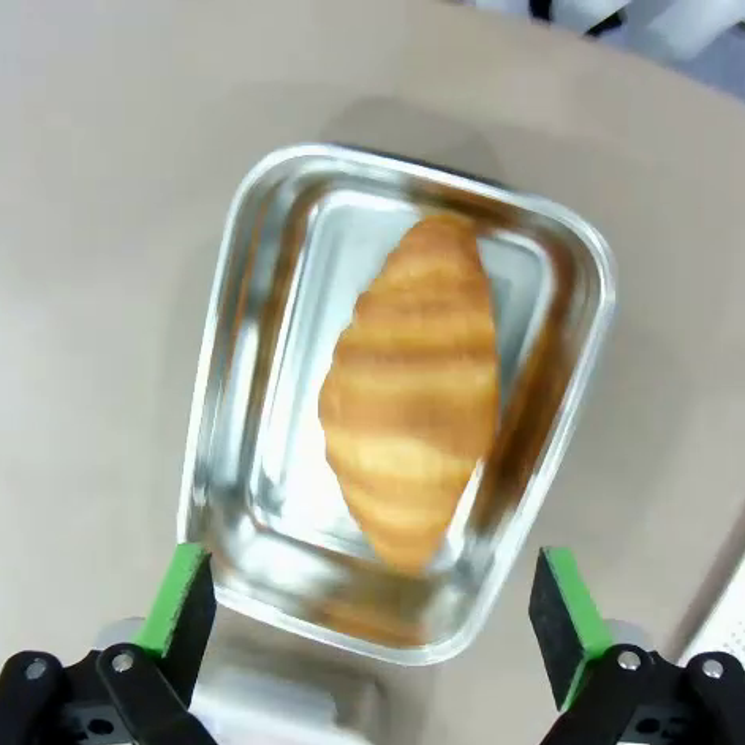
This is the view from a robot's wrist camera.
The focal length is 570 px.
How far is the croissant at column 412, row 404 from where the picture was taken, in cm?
19.6 centimetres

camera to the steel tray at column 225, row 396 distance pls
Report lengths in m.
0.221 metres

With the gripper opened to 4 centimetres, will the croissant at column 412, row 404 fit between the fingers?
no

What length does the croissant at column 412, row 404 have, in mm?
111 millimetres

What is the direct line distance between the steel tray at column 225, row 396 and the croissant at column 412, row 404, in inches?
3.0 inches

